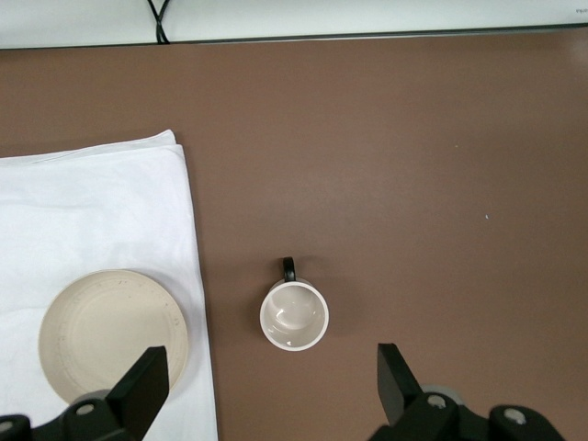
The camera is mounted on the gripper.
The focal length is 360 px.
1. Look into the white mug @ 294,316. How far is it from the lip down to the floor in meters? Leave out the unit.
0.077
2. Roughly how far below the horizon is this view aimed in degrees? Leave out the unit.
88
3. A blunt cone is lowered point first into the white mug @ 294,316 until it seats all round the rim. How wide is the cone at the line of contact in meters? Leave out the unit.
0.089
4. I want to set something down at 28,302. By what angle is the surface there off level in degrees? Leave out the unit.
1
